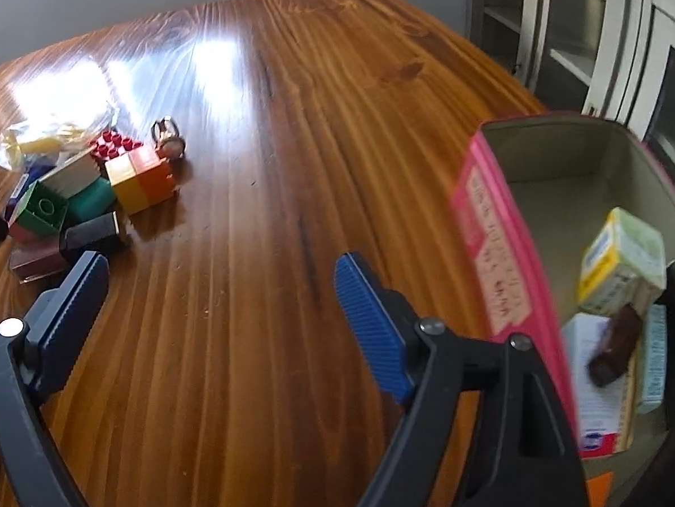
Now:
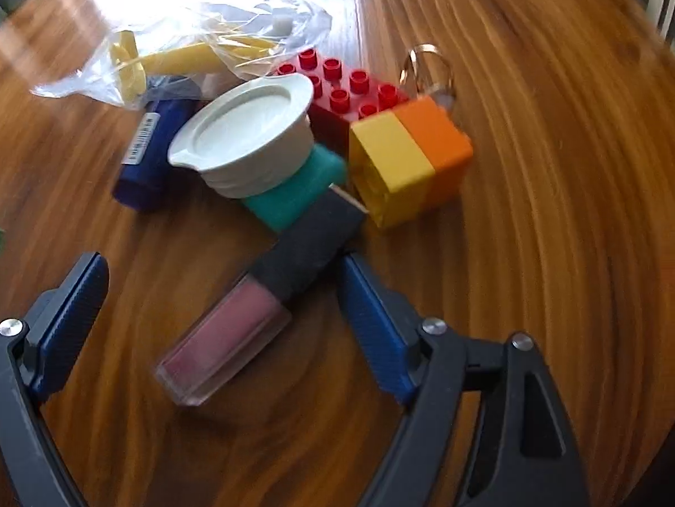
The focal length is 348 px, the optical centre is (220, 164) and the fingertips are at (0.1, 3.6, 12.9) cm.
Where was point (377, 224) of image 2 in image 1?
[128, 213]
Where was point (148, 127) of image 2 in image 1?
[22, 181]
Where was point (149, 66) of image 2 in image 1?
[22, 148]
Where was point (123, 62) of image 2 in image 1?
[9, 145]
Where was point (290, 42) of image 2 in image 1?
[93, 128]
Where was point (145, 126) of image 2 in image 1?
[21, 181]
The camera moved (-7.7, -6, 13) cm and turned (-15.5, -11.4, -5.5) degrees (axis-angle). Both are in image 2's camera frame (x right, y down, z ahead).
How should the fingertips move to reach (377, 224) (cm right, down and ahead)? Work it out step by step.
In image 1: (128, 213)
Lens distortion: too large to triangulate
Estimated depth ≈ 12.2 cm
Right of the camera ≈ 6.0 cm
Down from the camera ≈ 2.3 cm
From the fingertips = (right, down, depth) - fingertips = (6.0, 2.3, 12.2) - (0.1, 3.6, 12.9) = (5.9, -1.3, -0.7) cm
Between the fingers? no
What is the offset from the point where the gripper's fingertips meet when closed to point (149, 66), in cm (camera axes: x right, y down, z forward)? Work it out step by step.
In image 1: (22, 148)
Lens distortion: too large to triangulate
Estimated depth ≈ 13.8 cm
Right of the camera = (x - centre x) * depth / focal length = (149 - 220) * 13.8 / 348 = -2.8 cm
Down from the camera = (y - centre y) * depth / focal length = (66 - 164) * 13.8 / 348 = -3.9 cm
From the fingertips = (right, down, depth) - fingertips = (-2.8, -3.9, 13.8) - (0.1, 3.6, 12.9) = (-2.9, -7.5, 0.9) cm
Between the fingers? no
